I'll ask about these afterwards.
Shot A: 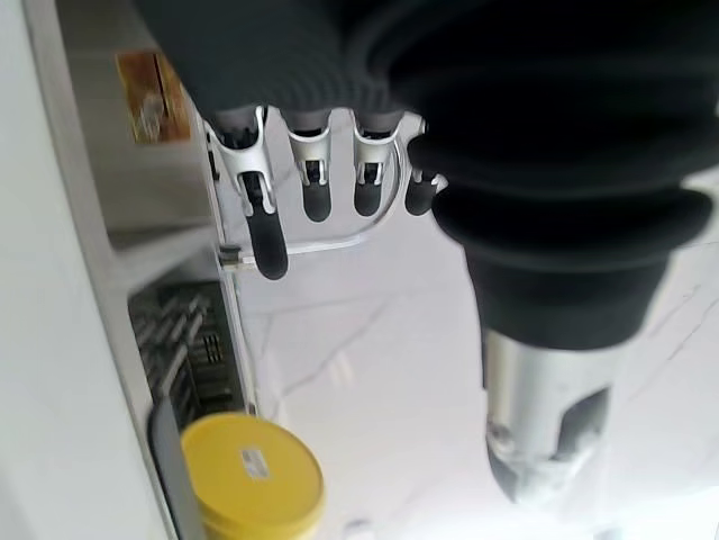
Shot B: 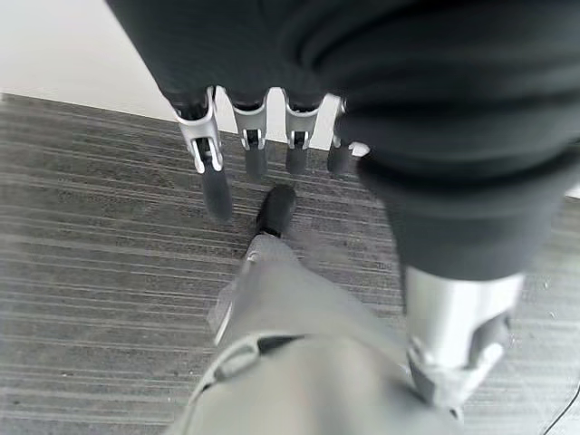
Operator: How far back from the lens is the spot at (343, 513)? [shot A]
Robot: Roughly 87.5 cm from the viewpoint.
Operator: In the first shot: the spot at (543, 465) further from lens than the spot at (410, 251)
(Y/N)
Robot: N
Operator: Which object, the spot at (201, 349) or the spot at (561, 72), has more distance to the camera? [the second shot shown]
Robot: The spot at (201, 349), I'd say.
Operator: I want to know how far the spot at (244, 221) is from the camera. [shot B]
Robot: I'd estimate 60.3 cm.
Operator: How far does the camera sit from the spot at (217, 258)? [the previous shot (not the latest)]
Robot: 52.1 cm.
